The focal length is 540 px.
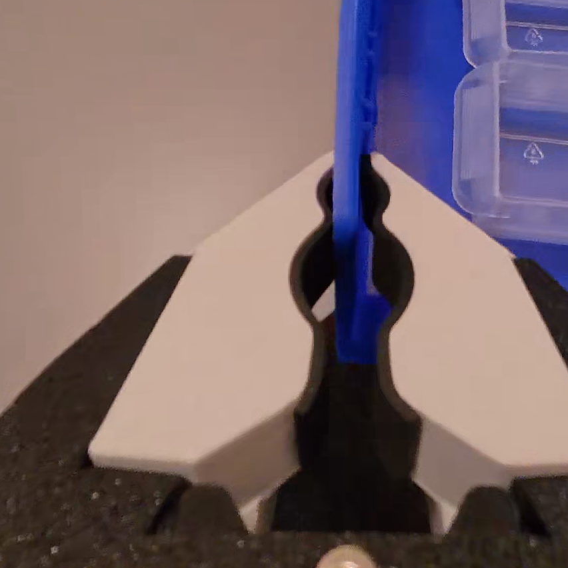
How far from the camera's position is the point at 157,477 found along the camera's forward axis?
0.069 meters

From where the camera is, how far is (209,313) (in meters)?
0.088

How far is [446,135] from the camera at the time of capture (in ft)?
0.688

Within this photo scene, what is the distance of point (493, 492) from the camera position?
62 mm

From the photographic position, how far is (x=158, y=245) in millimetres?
213
